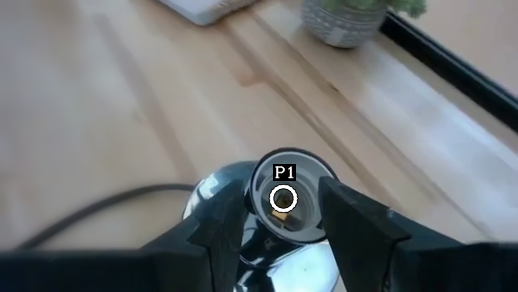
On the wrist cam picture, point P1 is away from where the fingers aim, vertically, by 0.8 centimeters down.
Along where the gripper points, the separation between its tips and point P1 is 0.8 centimeters.
